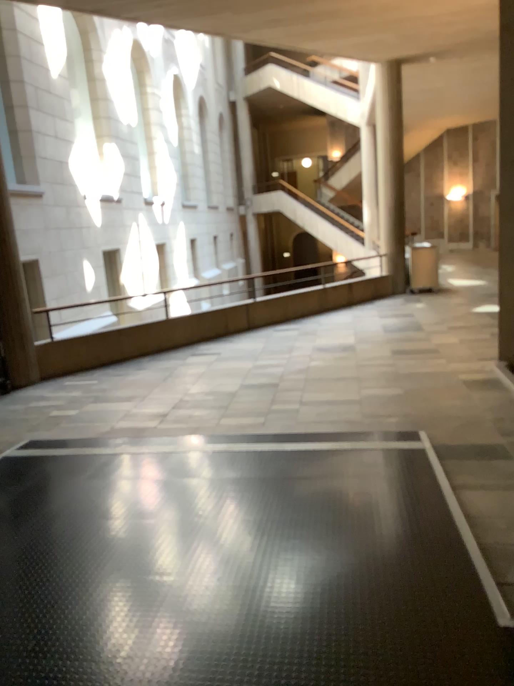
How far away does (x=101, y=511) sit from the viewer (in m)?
3.51

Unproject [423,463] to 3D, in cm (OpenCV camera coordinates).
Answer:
(120, 92, 402)

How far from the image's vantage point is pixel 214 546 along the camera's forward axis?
298 centimetres

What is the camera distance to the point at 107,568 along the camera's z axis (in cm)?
285

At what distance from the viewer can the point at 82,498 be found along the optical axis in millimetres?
3693

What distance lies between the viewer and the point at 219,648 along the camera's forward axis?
2.22 meters

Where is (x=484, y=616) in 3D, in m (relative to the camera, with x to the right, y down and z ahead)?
(0.95, 1.17, 2.33)

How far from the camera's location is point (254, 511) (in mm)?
3352

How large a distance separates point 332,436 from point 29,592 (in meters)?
2.60

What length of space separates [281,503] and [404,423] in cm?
182

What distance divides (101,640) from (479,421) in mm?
3643

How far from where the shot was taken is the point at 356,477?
3.81 meters

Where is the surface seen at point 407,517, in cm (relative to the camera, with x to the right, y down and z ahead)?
(86, 104, 320)

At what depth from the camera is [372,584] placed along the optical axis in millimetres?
2568

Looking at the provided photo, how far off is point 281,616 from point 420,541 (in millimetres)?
934

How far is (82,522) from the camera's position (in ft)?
11.1
